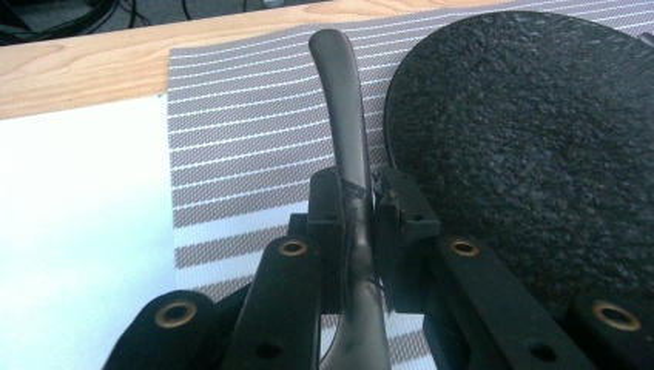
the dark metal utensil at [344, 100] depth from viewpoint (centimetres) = 12
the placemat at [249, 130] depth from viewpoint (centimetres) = 21
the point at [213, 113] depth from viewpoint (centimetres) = 22
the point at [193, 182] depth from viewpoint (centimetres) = 19
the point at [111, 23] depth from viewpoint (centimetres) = 118
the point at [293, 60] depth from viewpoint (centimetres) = 24
